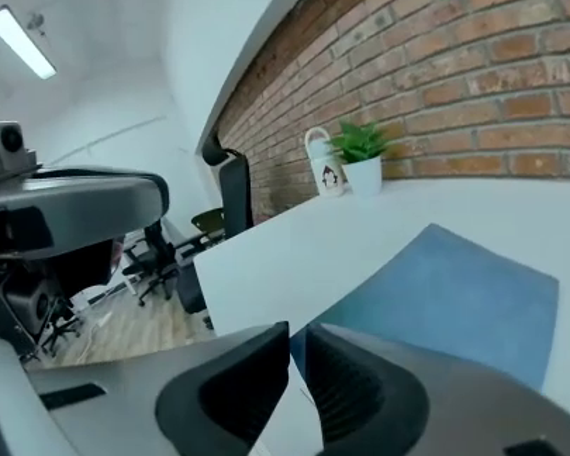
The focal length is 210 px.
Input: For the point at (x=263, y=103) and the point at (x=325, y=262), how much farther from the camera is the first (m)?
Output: The point at (x=263, y=103) is farther by 0.742 m.
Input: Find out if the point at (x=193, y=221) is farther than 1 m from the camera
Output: Yes.
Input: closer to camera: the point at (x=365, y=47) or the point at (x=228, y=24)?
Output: It's the point at (x=365, y=47).
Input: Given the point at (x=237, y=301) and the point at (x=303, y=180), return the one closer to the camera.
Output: The point at (x=237, y=301) is closest.
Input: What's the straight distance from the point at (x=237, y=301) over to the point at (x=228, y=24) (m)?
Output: My estimate is 1.153 m.
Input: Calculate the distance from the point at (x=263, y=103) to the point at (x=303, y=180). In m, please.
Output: I get 0.501 m.
